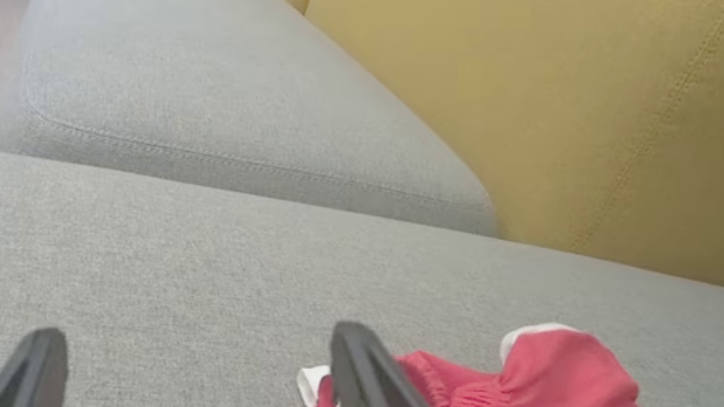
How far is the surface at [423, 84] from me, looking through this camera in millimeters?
1115 mm.
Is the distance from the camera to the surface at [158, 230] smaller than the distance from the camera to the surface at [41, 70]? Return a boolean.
True
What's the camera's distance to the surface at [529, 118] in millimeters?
878 mm.
